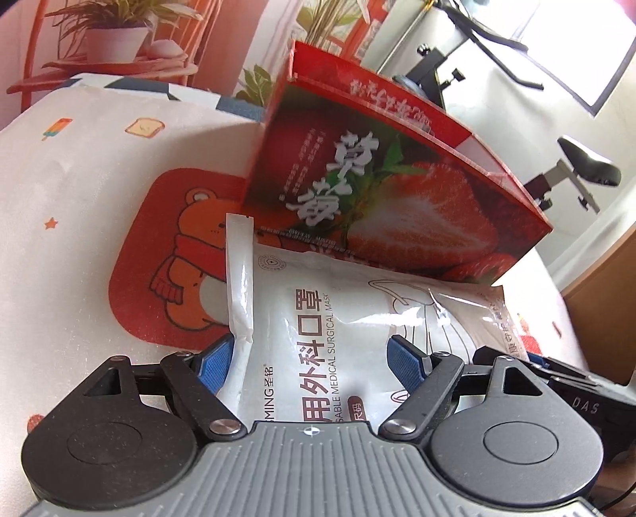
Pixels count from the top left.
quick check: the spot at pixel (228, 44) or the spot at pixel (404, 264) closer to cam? The spot at pixel (404, 264) is the nearer one.
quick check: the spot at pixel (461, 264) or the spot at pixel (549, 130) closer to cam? The spot at pixel (461, 264) is the nearer one.
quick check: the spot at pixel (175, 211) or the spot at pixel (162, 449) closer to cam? The spot at pixel (162, 449) is the nearer one.
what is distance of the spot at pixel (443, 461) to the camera Looks like 4.6 centimetres.
